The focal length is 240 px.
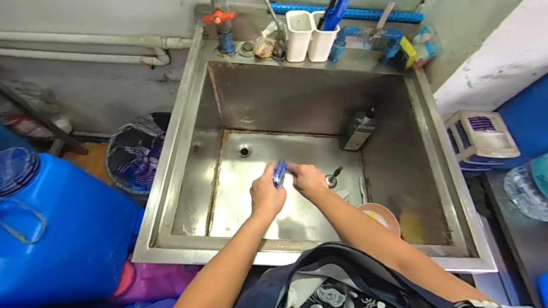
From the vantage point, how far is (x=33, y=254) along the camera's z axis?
54.3 cm

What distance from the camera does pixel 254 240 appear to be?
0.408 metres

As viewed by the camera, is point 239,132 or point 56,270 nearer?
point 56,270

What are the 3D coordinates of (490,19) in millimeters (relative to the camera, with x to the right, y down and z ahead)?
(496, -310, 550)

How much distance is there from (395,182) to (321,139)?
1.168 ft

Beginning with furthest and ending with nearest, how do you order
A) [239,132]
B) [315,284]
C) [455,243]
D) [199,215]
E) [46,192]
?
[239,132], [199,215], [46,192], [455,243], [315,284]

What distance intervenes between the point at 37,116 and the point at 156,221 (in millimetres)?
1243

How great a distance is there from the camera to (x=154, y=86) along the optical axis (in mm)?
1152

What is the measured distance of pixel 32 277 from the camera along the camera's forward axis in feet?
1.797

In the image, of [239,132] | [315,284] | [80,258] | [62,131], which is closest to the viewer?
[315,284]

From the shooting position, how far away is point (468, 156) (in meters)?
0.770

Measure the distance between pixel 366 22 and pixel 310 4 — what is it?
188mm

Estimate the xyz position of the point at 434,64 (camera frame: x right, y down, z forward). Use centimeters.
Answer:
(48.8, -27.3, 72.8)

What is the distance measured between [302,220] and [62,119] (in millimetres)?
1458

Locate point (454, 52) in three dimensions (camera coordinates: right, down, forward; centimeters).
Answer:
(49.8, -28.1, 66.2)

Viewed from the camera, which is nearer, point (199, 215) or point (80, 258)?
point (80, 258)

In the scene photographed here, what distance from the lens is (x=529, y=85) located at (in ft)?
2.351

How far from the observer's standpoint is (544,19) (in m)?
0.518

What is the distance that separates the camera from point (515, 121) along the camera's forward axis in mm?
800

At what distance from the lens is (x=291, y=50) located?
0.711m

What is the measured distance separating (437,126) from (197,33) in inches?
30.05

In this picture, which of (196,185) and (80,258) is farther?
(196,185)

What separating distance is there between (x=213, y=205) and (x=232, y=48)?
56.6cm
